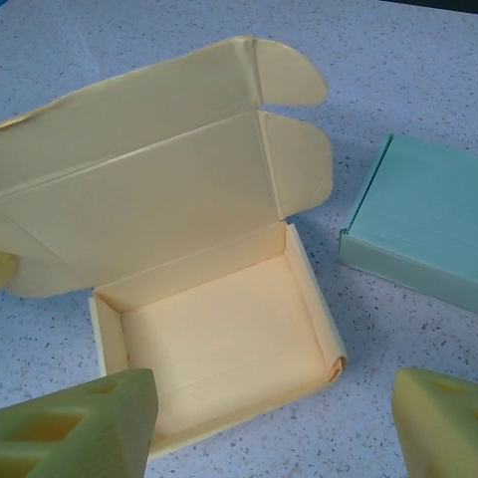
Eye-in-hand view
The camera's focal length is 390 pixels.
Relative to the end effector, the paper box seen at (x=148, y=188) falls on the left.
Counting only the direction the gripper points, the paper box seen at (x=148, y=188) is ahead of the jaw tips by 13.3 centimetres.
